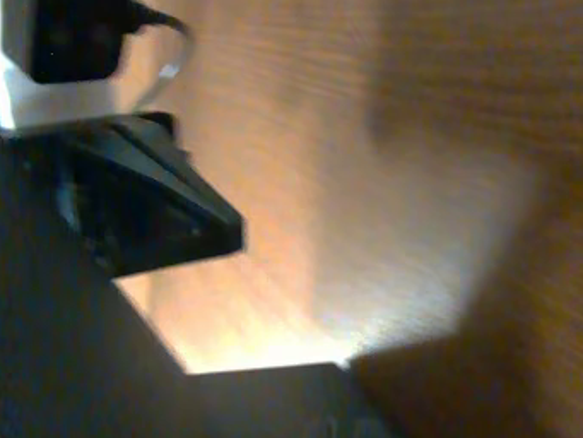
The depth offset of the spot at pixel [320, 14] relative to the spot at pixel [506, 40] is 0.136 m.
Checking the spot at pixel [512, 36] against the spot at pixel [187, 332], the one with less depth is the spot at pixel [512, 36].
The estimated depth of the spot at pixel [441, 372] from the camera is 0.221 m.
